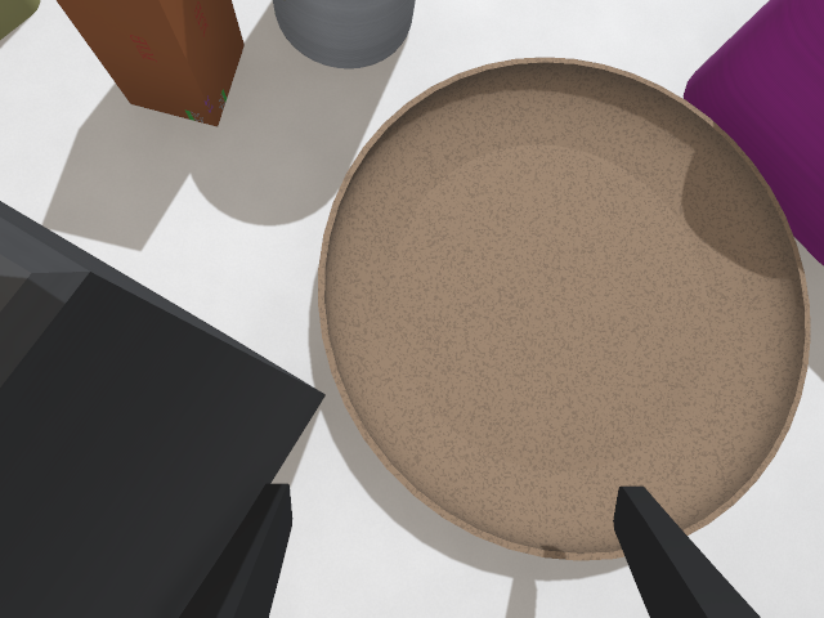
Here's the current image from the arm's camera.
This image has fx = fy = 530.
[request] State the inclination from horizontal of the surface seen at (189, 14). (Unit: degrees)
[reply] around 90 degrees
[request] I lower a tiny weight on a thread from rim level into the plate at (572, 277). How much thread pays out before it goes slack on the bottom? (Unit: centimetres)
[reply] around 1.9 cm
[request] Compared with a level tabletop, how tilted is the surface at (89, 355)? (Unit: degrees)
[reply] around 90 degrees
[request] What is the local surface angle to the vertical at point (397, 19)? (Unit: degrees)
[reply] around 0 degrees
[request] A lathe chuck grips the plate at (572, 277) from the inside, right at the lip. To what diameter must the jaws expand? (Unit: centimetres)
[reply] around 16.6 cm
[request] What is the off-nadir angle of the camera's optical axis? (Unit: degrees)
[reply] around 12 degrees
